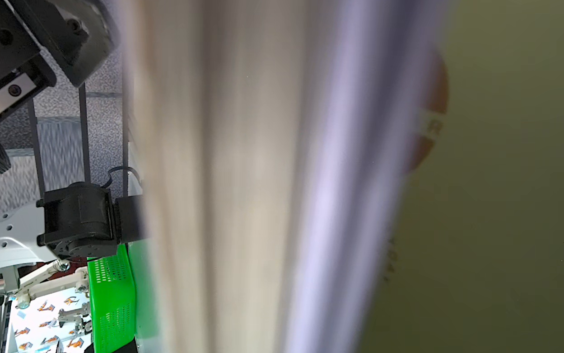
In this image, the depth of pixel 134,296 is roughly 71.7 cm.
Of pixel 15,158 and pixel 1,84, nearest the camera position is pixel 1,84.
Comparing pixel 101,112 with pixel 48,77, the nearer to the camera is pixel 48,77.
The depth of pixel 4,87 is 13.0 cm.
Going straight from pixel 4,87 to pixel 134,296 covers 70.4 cm.
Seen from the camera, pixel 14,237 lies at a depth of 30.4 cm.
